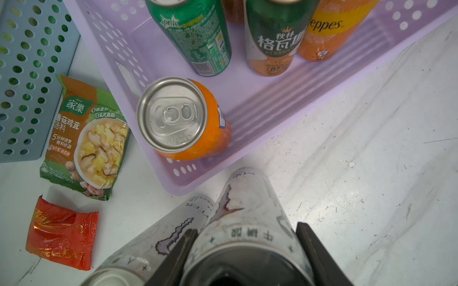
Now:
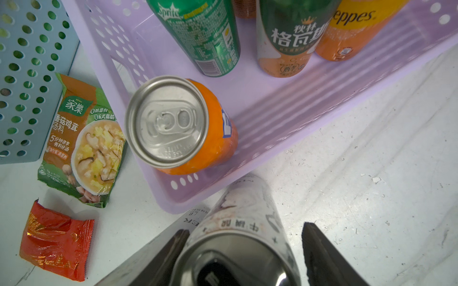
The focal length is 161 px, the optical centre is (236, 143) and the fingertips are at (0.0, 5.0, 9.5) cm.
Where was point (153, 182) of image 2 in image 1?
[158, 169]
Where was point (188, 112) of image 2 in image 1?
[189, 106]
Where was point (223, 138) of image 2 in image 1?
[219, 128]
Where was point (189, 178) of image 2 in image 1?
[189, 168]
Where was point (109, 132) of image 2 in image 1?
[110, 130]
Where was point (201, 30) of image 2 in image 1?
[197, 36]
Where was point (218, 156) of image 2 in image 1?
[215, 145]
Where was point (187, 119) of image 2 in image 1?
[189, 112]
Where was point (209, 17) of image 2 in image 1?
[204, 26]
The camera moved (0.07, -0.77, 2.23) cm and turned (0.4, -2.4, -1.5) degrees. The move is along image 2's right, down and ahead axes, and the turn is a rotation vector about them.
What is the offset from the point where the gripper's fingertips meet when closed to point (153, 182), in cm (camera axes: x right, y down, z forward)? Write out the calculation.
Match in image 1: (158, 169)
Lens distortion: small
With the camera's turn undone = (158, 169) rotated by (-0.4, 2.4, 1.5) degrees = (165, 168)
Disparity in y = 168 - 182 = -14 px
Pixels from centre = 168 - 143 = 25 px
Depth = (focal length * move down - pixels from centre * move ahead) / disparity = (161 * (-0.77) - 25 * 2.23) / (-14) = (-123.97 - 55.75) / (-14) = -179.72 / (-14) = 12.8 cm
Right of the camera = (x - centre x) * depth / focal length = (153 - 236) * 12.8 / 161 = -6.6 cm
Down from the camera = (y - centre y) * depth / focal length = (182 - 143) * 12.8 / 161 = 3.1 cm
Offset = (right, down, depth) - fingertips = (-6.6, 3.1, 12.8) - (0.0, 5.0, 9.5) = (-6.6, -1.9, 3.3) cm
Between the fingers? no
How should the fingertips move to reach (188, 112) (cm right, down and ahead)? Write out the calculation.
Match in image 1: (189, 106)
Lens distortion: small
With the camera's turn undone = (189, 106) rotated by (-0.4, 2.4, 1.5) degrees = (197, 106)
Disparity in x = 197 - 188 = 9 px, too small to triangulate
Estimated depth ~ 9.7 cm
Right of the camera = (x - centre x) * depth / focal length = (188 - 236) * 9.7 / 161 = -2.9 cm
Down from the camera = (y - centre y) * depth / focal length = (112 - 143) * 9.7 / 161 = -1.9 cm
Offset = (right, down, depth) - fingertips = (-2.9, -1.9, 9.7) - (0.0, 5.0, 9.5) = (-2.9, -6.9, 0.2) cm
Between the fingers? no
